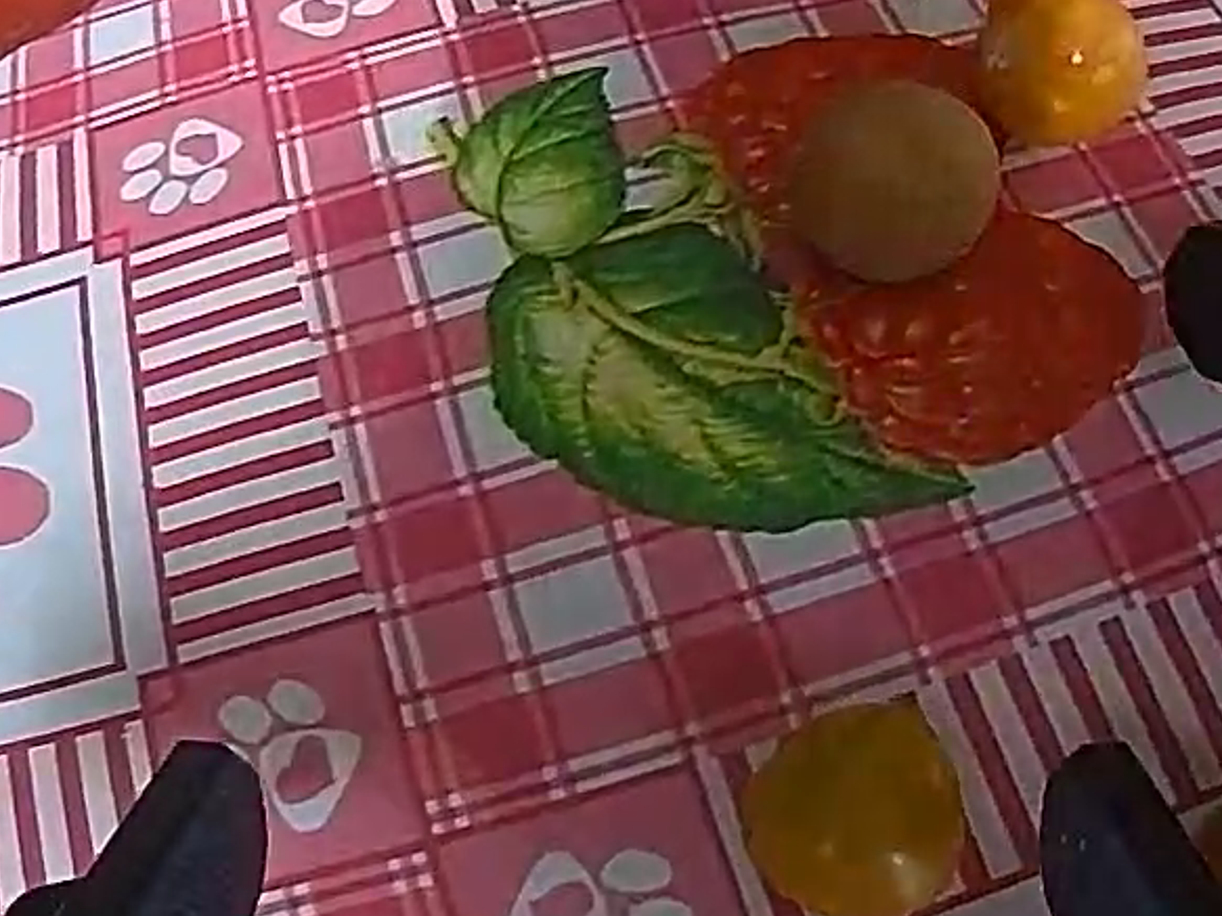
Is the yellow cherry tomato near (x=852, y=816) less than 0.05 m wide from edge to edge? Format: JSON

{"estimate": true}

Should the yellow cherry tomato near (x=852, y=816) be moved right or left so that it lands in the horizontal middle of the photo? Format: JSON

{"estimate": "left"}

